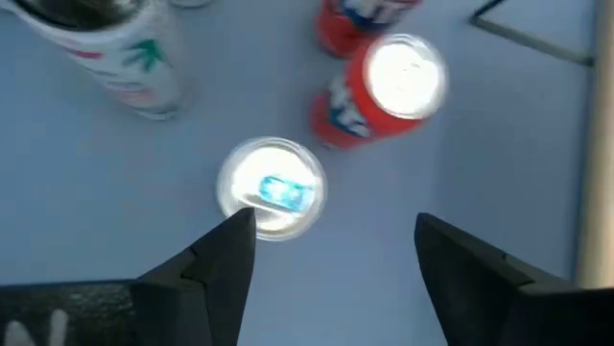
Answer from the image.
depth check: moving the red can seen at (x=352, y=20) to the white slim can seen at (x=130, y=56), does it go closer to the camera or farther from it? Closer
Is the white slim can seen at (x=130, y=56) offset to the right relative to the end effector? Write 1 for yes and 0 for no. 0
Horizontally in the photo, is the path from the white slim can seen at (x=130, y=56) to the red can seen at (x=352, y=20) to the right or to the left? Right
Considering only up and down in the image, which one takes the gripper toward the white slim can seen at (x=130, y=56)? Up
